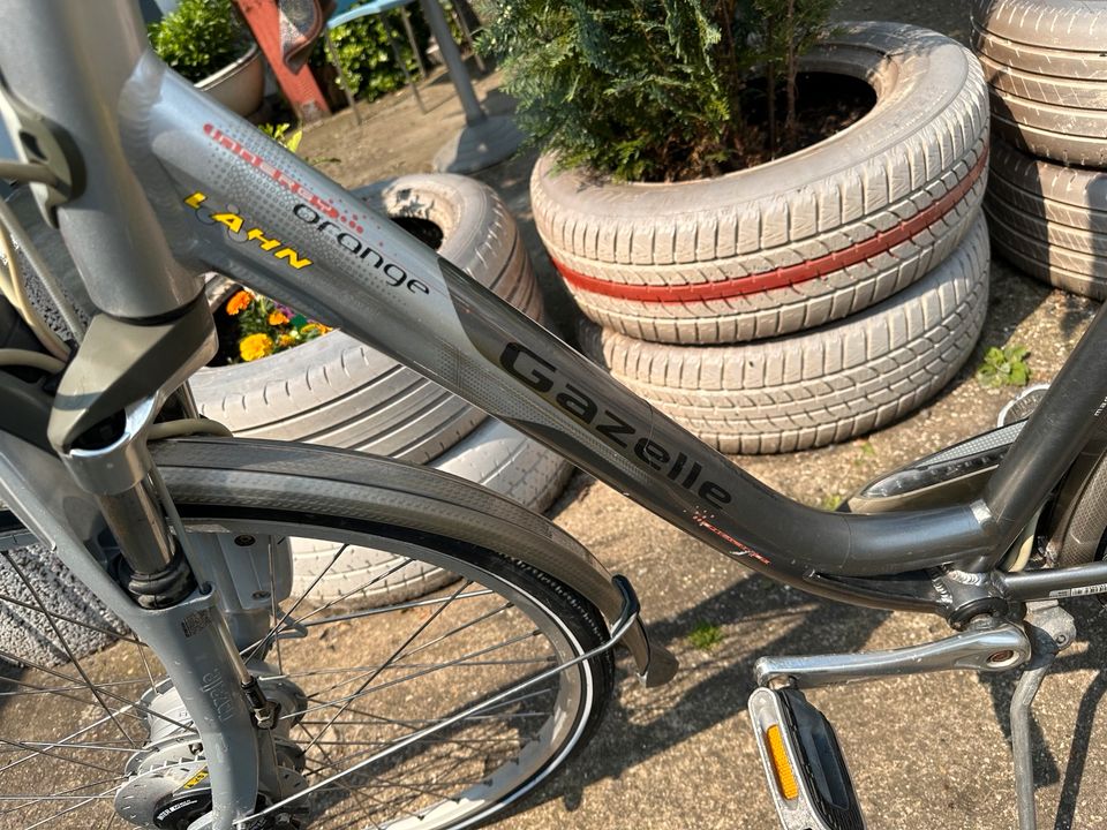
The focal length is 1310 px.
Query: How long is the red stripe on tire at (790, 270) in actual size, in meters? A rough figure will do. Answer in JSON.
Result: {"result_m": 0.56}
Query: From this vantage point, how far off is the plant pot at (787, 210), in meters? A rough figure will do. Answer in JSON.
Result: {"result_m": 1.67}
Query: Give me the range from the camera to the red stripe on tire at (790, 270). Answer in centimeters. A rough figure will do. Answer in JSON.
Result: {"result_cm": 172}
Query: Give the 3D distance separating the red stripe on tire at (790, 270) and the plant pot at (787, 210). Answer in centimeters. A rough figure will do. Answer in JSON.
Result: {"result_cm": 9}
